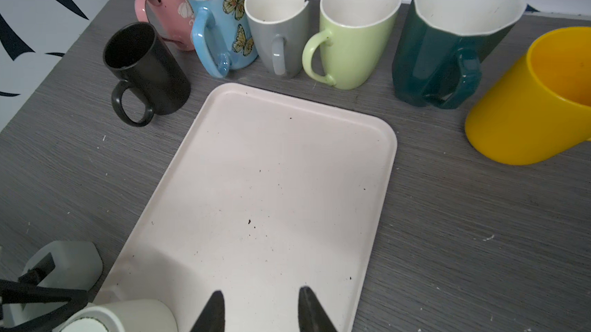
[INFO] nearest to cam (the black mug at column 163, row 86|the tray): tray
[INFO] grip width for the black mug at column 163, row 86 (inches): 3.6
